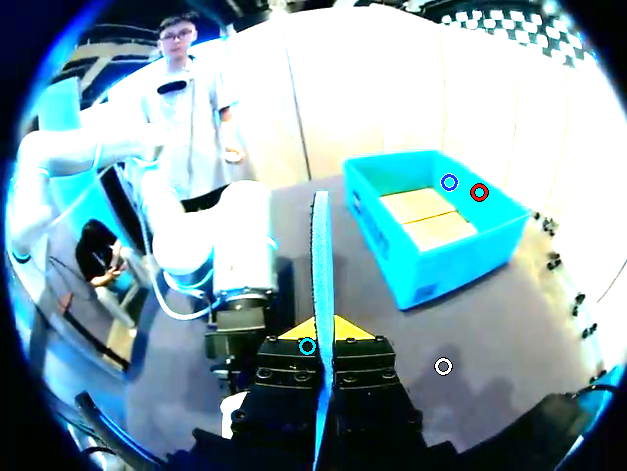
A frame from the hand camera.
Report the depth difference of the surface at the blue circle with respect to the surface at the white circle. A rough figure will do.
26 centimetres
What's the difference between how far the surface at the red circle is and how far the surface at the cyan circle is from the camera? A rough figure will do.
31 centimetres
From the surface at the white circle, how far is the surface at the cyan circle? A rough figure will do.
29 centimetres
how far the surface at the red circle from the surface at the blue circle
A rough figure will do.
12 centimetres
